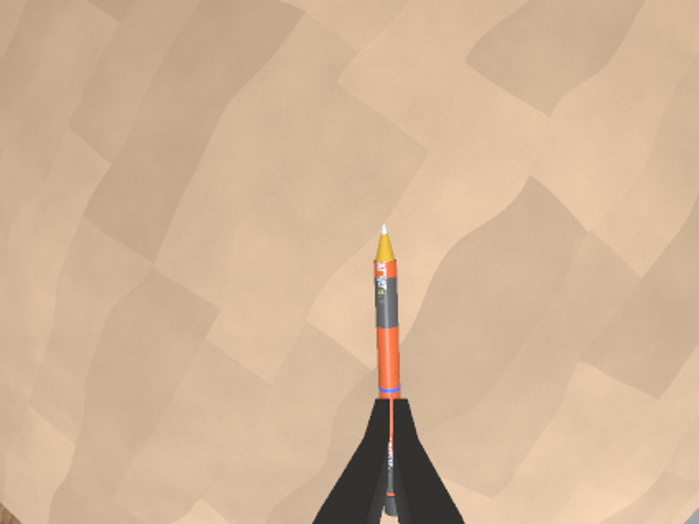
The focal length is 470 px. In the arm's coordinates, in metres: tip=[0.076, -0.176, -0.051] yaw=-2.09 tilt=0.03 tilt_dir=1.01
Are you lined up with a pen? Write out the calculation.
Pen: pixel (387, 340)
Spot straight below the gripper: (395, 363)
Error right in the image ~ -0.003 m
Error up in the image ~ 0.010 m
Image right, in the arm's axes = (cos(yaw), sin(yaw)) = (cos(-2.09), sin(-2.09)) = (-0.496, -0.868)
Image up, in the arm's axes = (-sin(yaw), cos(yaw)) = (0.868, -0.496)
Move = error right * image right + error up * image up = -0.003 * (-0.496, -0.868) + 0.010 * (0.868, -0.496) = (0.010, -0.002) m
Target = tip + move = (0.076, -0.176) + (0.010, -0.002) = (0.086, -0.178) m
Length of the move = sqrt(0.010**2 + (-0.002)**2) = 0.010 m
Lined up (within 0.02 m)? 0.010 < 0.02, so yes
